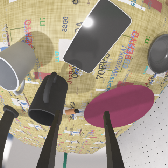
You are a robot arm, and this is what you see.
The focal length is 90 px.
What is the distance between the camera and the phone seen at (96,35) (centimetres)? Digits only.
15.2

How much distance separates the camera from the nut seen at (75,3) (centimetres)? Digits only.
11.6

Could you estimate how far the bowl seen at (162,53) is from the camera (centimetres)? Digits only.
16.4

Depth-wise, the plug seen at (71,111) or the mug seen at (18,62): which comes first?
mug

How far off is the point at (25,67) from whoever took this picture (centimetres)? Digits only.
14.9

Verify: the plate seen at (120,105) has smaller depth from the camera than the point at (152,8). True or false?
false

